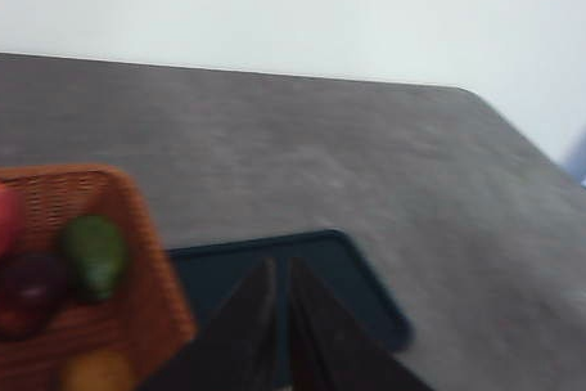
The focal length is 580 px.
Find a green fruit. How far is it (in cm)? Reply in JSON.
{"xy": [90, 242], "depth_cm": 48.5}
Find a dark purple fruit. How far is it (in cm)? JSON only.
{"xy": [28, 288], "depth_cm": 42.9}
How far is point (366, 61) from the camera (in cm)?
107.3
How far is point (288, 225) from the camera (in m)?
0.694
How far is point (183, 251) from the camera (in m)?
0.592
